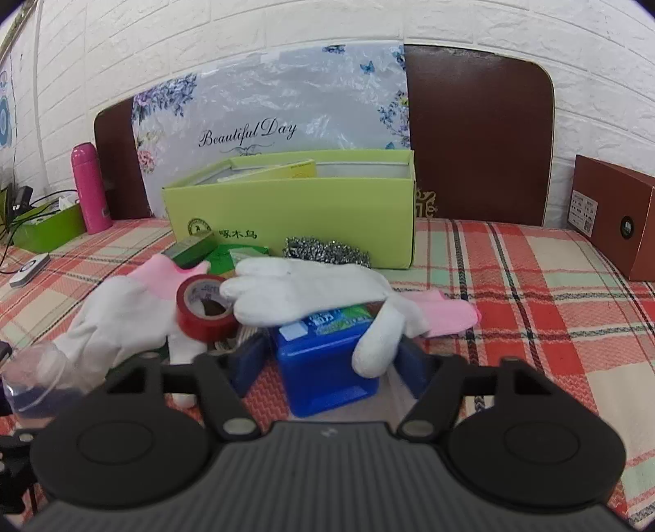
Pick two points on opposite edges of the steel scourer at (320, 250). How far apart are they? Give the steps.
Real span ≈ 7.7 cm
Endpoints: (284, 245), (369, 257)
Span in pixels = √((369 - 284)² + (257 - 245)²) = 86 px
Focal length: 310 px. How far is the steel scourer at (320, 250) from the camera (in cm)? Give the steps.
Distance from the camera = focal length × real span / span in pixels = 310 × 7.7 / 86 = 27.8 cm
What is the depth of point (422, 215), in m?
0.413
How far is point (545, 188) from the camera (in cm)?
34.1
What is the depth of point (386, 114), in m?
0.358
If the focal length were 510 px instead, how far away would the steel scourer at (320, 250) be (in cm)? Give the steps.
Distance from the camera = focal length × real span / span in pixels = 510 × 7.7 / 86 = 45.7 cm
